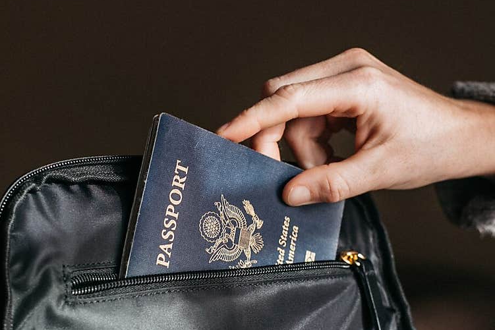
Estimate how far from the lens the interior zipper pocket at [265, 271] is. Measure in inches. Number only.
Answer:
28.8
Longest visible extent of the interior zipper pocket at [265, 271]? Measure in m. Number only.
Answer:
0.184
